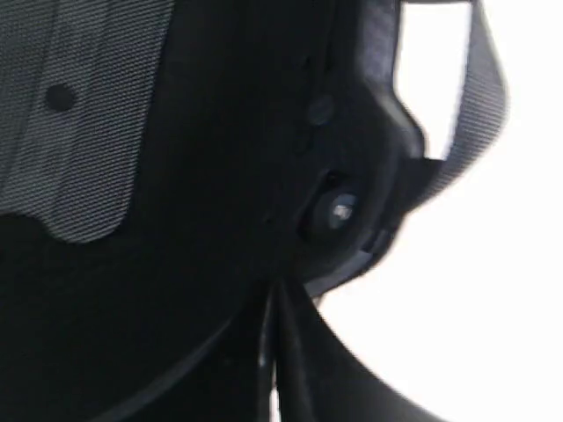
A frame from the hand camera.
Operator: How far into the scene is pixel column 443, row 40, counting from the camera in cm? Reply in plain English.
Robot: Estimated at 27.6 centimeters.
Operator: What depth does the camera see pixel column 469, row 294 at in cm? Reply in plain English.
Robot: The camera is 28.1 centimeters from pixel column 469, row 294.
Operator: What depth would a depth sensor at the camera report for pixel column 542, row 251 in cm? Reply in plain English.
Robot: 29.6 centimeters from the camera.
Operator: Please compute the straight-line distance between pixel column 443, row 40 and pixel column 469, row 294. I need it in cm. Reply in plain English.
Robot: Around 16.3 centimeters.
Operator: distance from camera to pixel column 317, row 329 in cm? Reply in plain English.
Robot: It's roughly 8.8 centimeters from the lens.
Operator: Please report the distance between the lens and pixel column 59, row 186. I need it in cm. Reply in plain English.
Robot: 21.3 centimeters from the camera.
